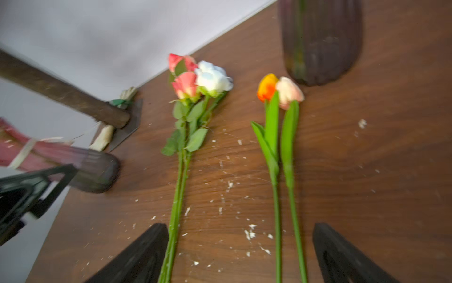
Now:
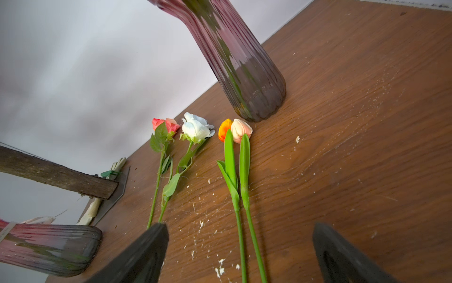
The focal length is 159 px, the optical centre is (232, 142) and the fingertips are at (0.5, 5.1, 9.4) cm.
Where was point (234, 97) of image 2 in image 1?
[292, 41]
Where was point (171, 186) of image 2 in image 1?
[194, 141]
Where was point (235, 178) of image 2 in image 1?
[276, 150]
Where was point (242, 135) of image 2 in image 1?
[291, 101]
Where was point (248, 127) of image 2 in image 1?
[299, 92]
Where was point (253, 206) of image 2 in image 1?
[294, 184]
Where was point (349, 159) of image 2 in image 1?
[430, 166]
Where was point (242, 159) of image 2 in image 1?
[288, 131]
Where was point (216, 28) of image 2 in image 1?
out of view
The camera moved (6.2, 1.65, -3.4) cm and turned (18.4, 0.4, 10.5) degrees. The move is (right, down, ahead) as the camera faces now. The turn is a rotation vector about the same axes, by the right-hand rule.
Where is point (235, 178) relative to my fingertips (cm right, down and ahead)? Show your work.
Same point in image 1: (276, 150)
Lens distortion: small
With the camera's turn undone = (276, 150) rotated by (-18.4, -0.4, -10.5) degrees = (283, 195)
Parallax in x = 283 - 235 = 48 px
Pixels from centre = 283 - 232 = 51 px
Depth = (focal length × move right - pixels from centre × move ahead) / parallax = (159 × 6.2 - 51 × (-3.4)) / 48 = (985.8 - (-173.4)) / 48 = 1159.2 / 48 = 24.2 cm
Right of the camera ≈ 0.5 cm
Down from the camera ≈ 5.1 cm
Offset = (right, down, depth) - fingertips = (0.5, 5.1, 24.2) - (0.5, 5.1, 9.4) = (0.0, 0.0, 14.8) cm
Would closing now pinch that exact spot? no
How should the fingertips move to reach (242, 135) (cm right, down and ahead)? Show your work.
Same point in image 1: (291, 101)
Lens distortion: small
With the camera's turn undone = (291, 101) rotated by (-18.4, -0.4, -10.5) degrees = (284, 143)
Parallax in x = 284 - 242 = 42 px
Pixels from centre = 284 - 232 = 52 px
Depth = (focal length × move right - pixels from centre × move ahead) / parallax = (159 × 6.2 - 52 × (-3.4)) / 42 = (985.8 - (-176.8)) / 42 = 1162.6 / 42 = 27.7 cm
Right of the camera = (x - centre x) × depth / focal length = (242 - 232) × 27.7 / 159 = 1.7 cm
Down from the camera = (y - centre y) × depth / focal length = (135 - 142) × 27.7 / 159 = -1.2 cm
Offset = (right, down, depth) - fingertips = (1.7, -1.2, 27.7) - (0.5, 5.1, 9.4) = (1.2, -6.3, 18.3) cm
Would closing now pinch that exact spot? no
